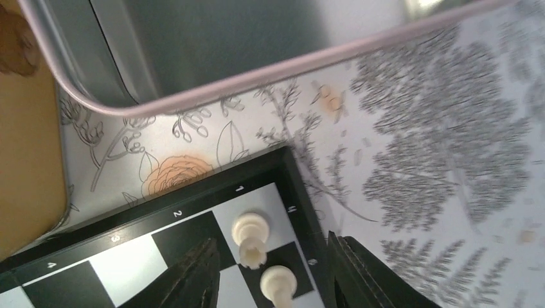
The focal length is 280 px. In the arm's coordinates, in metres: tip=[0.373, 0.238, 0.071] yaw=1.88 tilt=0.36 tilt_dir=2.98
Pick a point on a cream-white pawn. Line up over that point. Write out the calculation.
Cream-white pawn: at (250, 230)
Spot straight below the gripper: (265, 215)
Gap right in the picture ≈ -0.008 m
Gap up in the picture ≈ -0.007 m
Picture right, in the arm's axes = (cos(yaw), sin(yaw)) = (cos(1.88), sin(1.88)) = (-0.304, 0.953)
Picture up, in the arm's axes = (-sin(yaw), cos(yaw)) = (-0.953, -0.304)
Move = gap right * picture right + gap up * picture up = -0.008 * (-0.304, 0.953) + (-0.007) * (-0.953, -0.304) = (0.009, -0.005) m
New position = tip + move = (0.373, 0.238) + (0.009, -0.005) = (0.382, 0.233) m
Length of the move = sqrt(0.009^2 + (-0.005)^2) = 0.010 m
Lined up to begin with (within 0.02 m)? 0.010 < 0.02, so yes
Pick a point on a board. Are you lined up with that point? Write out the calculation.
Board: at (87, 269)
Spot straight below the gripper: (265, 215)
Gap right in the picture ≈ -0.086 m
Gap up in the picture ≈ -0.024 m
Picture right, in the arm's axes = (cos(yaw), sin(yaw)) = (cos(1.88), sin(1.88)) = (-0.304, 0.953)
Picture up, in the arm's axes = (-sin(yaw), cos(yaw)) = (-0.953, -0.304)
Move = gap right * picture right + gap up * picture up = -0.086 * (-0.304, 0.953) + (-0.024) * (-0.953, -0.304) = (0.049, -0.075) m
New position = tip + move = (0.373, 0.238) + (0.049, -0.075) = (0.422, 0.163) m
Length of the move = sqrt(0.049^2 + (-0.075)^2) = 0.090 m
Lined up (within 0.02 m)? 0.090 >= 0.02, so no
